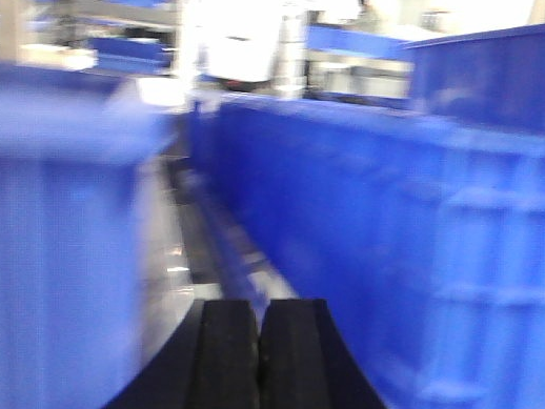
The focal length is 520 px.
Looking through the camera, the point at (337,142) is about 0.374 m away.
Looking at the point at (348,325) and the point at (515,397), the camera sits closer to the point at (515,397).
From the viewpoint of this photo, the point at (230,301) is 0.113 m away.
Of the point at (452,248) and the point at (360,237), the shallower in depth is the point at (452,248).
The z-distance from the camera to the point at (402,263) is 0.302 m.
